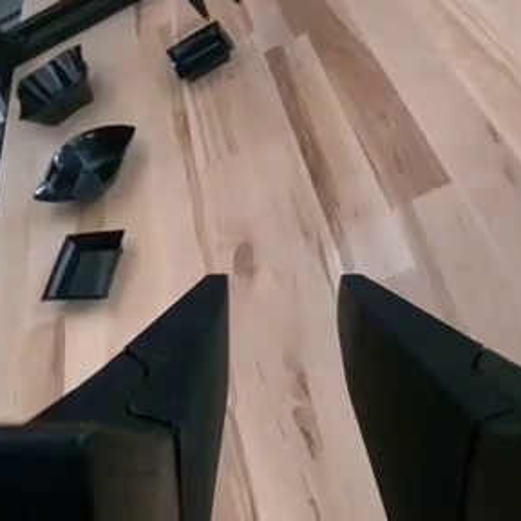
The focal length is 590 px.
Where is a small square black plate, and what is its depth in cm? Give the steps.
Position in the image: (85, 261)
Edge pixels: (74, 299), (95, 232)
Size in the image = √((95 - 74)² + (299 - 232)²) = 70 px
Real size ≈ 5.8 cm
Distance = focal length × real size / size in the image = 590 × 5.8 / 70 = 48.9 cm
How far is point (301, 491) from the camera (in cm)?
31.7
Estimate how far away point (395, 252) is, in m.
0.379
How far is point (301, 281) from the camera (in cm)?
39.6
